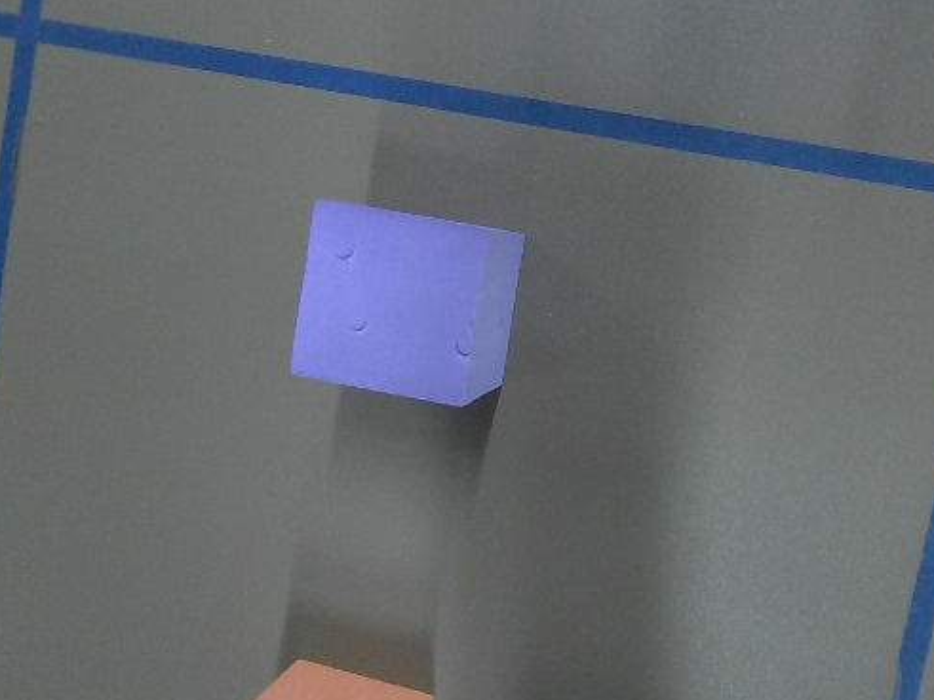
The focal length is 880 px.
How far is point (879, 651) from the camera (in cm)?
33.0
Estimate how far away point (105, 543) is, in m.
0.377
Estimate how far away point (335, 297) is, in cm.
29.1
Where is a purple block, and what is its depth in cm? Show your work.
Location: (406, 328)
Opposite edges: (391, 394), (422, 216)
Apparent size = √((422 − 391)² + (394 − 216)²) = 181 px
True size ≈ 5.9 cm
Depth = focal length × true size / apparent size = 880 × 5.9 / 181 = 28.7 cm
